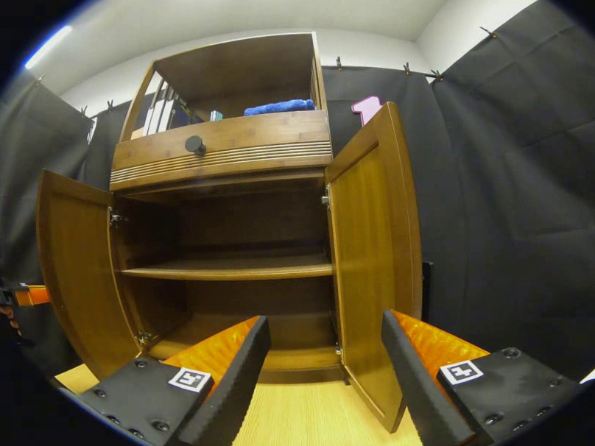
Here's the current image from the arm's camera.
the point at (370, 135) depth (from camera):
21 centimetres
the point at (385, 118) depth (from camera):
18 centimetres
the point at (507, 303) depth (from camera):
57 centimetres
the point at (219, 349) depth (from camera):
10 centimetres
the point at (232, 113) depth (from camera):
73 centimetres
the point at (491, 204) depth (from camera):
68 centimetres
